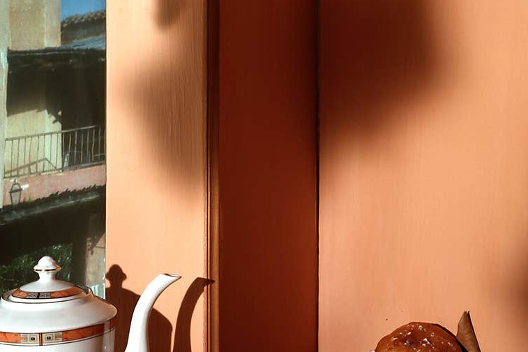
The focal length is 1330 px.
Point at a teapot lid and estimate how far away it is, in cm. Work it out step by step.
Location: (47, 286)
Endpoints: (4, 294), (86, 288)
Apparent span = sqrt((86 - 4)^2 + (294 - 288)^2) = 82 px
Actual span: about 7.4 cm
Depth = focal length * actual span / apparent span = 1330 * 7.4 / 82 = 120.0 cm
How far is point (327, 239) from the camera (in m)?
1.494
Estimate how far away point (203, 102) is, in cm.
132.5
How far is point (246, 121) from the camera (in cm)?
136.7
